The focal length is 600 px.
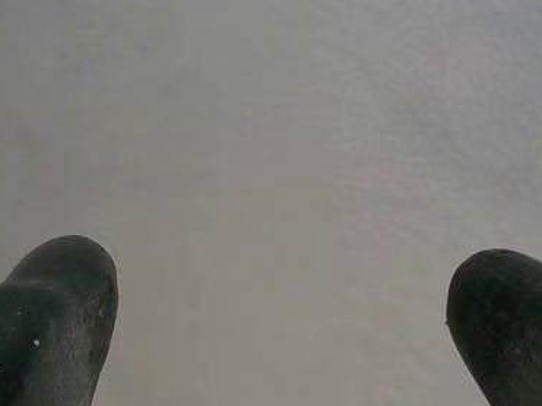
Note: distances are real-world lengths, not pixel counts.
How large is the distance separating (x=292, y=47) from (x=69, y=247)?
0.912ft

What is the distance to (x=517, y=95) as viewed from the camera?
30.1 cm

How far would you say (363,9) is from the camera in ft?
1.063

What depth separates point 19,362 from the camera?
2.47 inches

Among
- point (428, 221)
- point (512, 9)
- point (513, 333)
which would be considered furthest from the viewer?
point (428, 221)

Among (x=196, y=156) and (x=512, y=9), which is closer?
(x=512, y=9)

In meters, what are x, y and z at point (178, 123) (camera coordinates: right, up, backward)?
(-0.064, 0.056, -0.417)

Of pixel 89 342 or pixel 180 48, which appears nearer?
pixel 89 342

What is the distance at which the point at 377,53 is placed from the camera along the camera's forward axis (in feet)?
1.079

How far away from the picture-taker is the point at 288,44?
35.3cm

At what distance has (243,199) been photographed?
1.351ft

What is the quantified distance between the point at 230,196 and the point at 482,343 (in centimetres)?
32.9

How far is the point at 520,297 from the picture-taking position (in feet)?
0.281

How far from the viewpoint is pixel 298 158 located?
37.7cm

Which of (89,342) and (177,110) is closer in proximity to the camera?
(89,342)

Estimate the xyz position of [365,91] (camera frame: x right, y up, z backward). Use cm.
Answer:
(5.4, 6.3, -34.0)

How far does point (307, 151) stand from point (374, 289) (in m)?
0.099

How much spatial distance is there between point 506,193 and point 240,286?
0.665ft

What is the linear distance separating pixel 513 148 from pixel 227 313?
245mm

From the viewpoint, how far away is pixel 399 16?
31.6cm

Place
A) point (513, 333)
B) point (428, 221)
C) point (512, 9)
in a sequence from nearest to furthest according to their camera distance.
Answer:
point (513, 333) < point (512, 9) < point (428, 221)

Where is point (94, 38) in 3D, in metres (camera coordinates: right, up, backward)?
(-0.128, 0.119, -0.428)

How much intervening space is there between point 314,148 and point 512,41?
0.125 m
